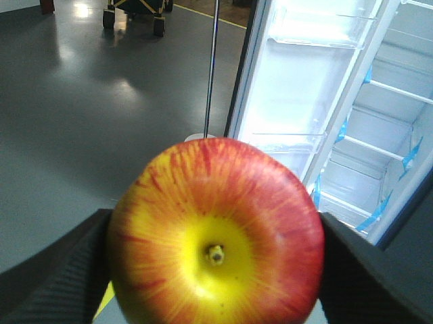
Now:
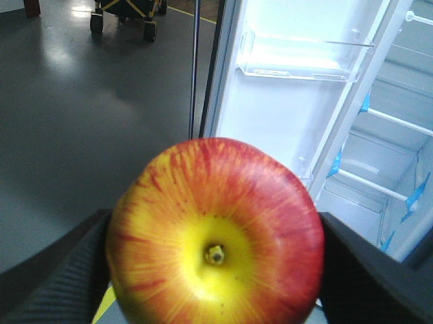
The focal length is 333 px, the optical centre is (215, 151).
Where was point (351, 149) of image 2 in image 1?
[354, 123]
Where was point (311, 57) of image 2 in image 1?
[327, 29]
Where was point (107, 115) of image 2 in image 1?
[126, 102]
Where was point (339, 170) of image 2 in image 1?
[345, 136]
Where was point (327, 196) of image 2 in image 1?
[332, 167]
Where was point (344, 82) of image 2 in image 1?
[353, 49]
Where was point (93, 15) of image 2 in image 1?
[105, 11]
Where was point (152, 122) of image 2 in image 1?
[168, 108]
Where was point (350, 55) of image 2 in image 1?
[358, 29]
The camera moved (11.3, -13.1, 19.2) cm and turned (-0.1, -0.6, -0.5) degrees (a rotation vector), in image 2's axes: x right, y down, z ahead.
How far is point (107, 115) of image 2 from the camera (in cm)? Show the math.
Same point in image 1: (126, 102)
Lens distortion: small
With the camera's turn undone = (126, 102) rotated by (0.1, 0.6, 0.5) degrees = (130, 101)
Shift in x = 130 - 107 = 23 px
Pixels from centre = 130 - 215 = -85 px
Depth = (focal length * move right - pixels from centre * move ahead) / shift = (333 * 11.3 - (-85) * 19.2) / 23 = (3762.9 - (-1632)) / 23 = 5394.9 / 23 = 234.6 cm
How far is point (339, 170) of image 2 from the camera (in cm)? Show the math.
Same point in image 1: (345, 136)
Lens distortion: small
With the camera's turn undone = (345, 136) rotated by (0.1, 0.6, 0.5) degrees = (349, 137)
Shift in y = 137 - 170 = -33 px
Pixels from centre = 137 - 151 = -14 px
Depth = (focal length * move down - pixels from centre * move ahead) / shift = (333 * (-13.1) - (-14) * 19.2) / (-33) = (-4362.3 - (-268.8)) / (-33) = -4093.5 / (-33) = 124.0 cm
